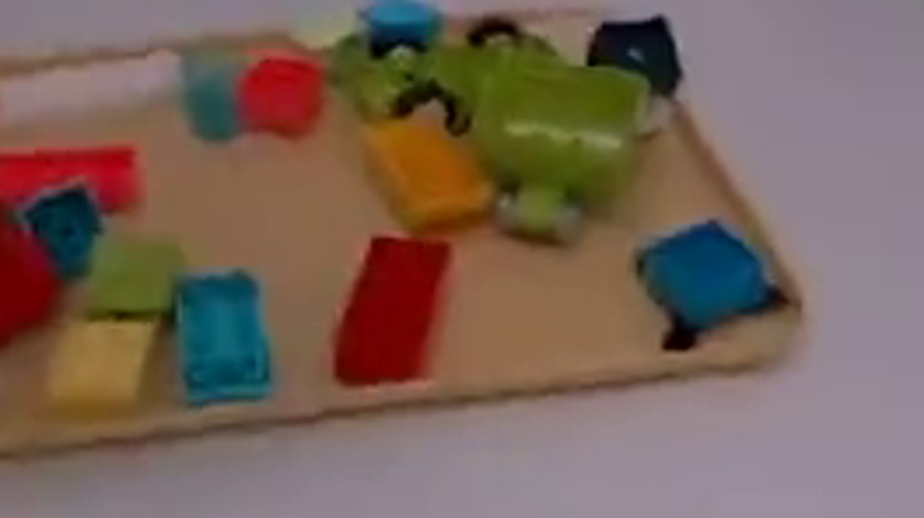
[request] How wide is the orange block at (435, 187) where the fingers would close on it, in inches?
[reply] 1.5
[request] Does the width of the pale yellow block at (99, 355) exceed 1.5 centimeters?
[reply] Yes
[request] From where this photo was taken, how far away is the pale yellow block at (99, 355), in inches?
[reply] 19.6
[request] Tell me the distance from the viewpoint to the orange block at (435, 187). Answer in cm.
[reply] 57.2
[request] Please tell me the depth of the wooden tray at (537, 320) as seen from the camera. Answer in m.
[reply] 0.532
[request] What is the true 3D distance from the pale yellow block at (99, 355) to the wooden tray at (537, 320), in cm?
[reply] 16.8
